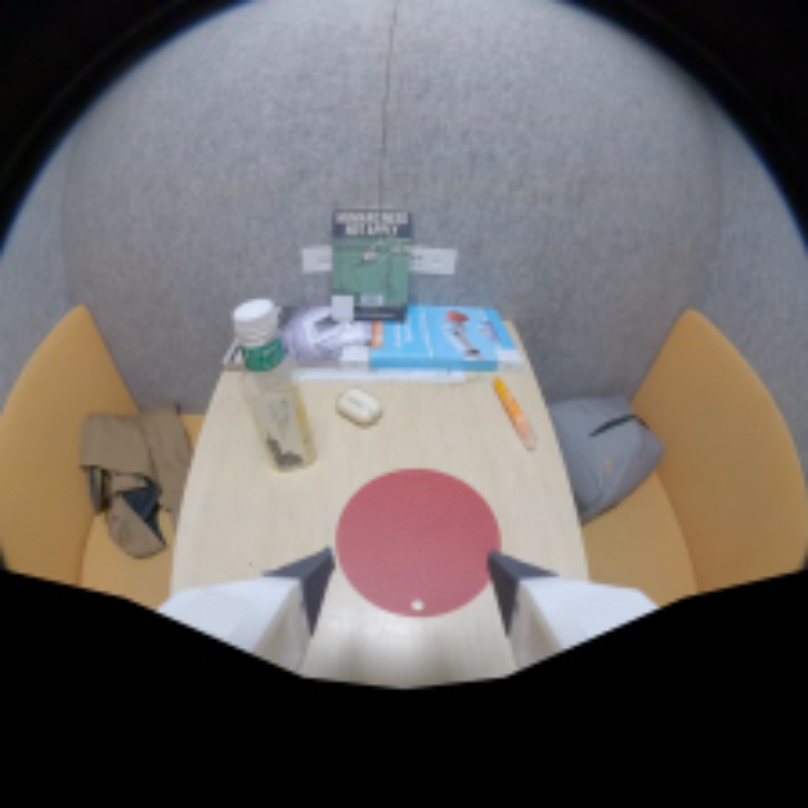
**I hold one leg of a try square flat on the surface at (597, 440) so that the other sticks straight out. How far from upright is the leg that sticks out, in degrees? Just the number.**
12

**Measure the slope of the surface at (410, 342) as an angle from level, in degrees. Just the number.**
1

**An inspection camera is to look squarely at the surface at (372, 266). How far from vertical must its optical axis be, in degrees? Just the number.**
72

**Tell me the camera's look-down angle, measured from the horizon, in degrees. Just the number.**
45

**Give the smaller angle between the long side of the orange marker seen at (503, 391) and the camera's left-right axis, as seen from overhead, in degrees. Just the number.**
78

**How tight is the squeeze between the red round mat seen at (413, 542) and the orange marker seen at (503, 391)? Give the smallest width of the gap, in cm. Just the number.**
10.8

